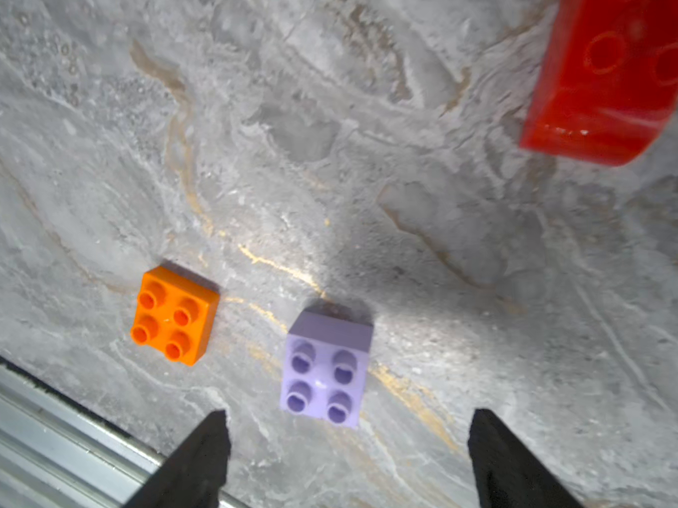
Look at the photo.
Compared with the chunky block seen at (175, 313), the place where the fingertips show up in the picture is lower.
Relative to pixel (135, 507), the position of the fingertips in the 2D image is higher.
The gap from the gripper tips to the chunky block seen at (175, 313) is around 0.091 m.
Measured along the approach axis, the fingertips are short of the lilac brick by 0.034 m.
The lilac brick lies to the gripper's left.
